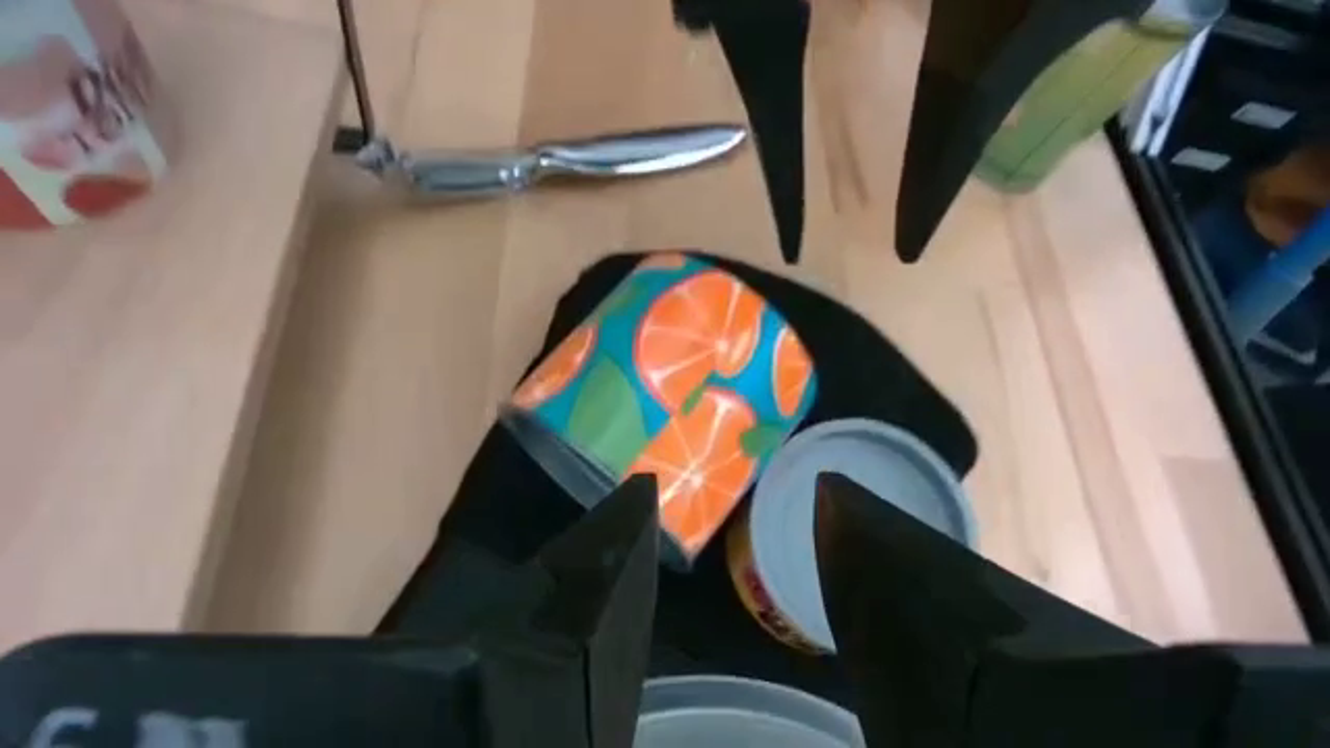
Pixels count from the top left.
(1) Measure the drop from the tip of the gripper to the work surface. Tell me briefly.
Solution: The tips are 11.2 cm up.
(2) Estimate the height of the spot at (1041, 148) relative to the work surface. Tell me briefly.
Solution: Its height is 2.9 cm.
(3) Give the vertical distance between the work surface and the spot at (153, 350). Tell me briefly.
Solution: It's 4.4 cm up.
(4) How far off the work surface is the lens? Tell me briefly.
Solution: The camera is at 21.2 cm.
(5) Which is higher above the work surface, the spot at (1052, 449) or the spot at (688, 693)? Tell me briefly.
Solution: It's the spot at (688, 693).
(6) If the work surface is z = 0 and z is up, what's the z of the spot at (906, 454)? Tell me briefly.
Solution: It's 5.1 cm up.
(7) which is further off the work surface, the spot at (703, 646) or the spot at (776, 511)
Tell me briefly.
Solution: It's the spot at (776, 511).
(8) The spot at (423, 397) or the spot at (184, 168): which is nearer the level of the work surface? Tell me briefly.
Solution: The spot at (423, 397) is lower.
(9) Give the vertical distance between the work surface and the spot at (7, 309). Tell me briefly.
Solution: Its height is 4.3 cm.
